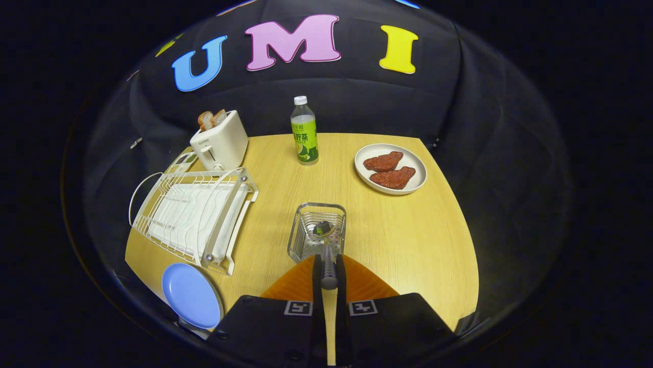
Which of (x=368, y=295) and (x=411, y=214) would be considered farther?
(x=411, y=214)

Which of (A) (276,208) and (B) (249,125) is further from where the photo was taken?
(B) (249,125)

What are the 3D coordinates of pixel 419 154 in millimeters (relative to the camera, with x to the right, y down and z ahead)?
(307, -143, 511)

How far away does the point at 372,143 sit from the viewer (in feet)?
1.827

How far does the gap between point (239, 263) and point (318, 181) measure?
30.2 centimetres

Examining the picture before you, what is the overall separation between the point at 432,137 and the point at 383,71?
1.508ft

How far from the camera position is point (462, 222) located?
1.074 ft

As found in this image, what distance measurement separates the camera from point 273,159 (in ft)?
1.675

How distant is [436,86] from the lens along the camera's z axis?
1.530 ft

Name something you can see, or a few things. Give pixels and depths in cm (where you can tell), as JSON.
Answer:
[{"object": "white dish rack", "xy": [196, 214], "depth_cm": 33.7}, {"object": "wire basket", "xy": [316, 230]}, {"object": "green bottle", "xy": [304, 133], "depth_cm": 39.3}, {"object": "toaster", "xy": [220, 143], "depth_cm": 37.8}, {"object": "blue plate", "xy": [191, 295]}, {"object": "counter", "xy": [408, 240], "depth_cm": 31.2}]

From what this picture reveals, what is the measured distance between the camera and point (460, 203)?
661mm

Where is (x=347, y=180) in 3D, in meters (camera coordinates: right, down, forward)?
(0.044, -0.031, 0.436)

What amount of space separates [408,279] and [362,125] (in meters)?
0.662

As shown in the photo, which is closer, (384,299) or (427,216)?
(384,299)

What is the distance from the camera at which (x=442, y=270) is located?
25.3cm

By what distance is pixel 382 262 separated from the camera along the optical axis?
11.17 inches

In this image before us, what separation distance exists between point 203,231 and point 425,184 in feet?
1.964

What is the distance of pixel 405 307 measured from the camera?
0.180ft
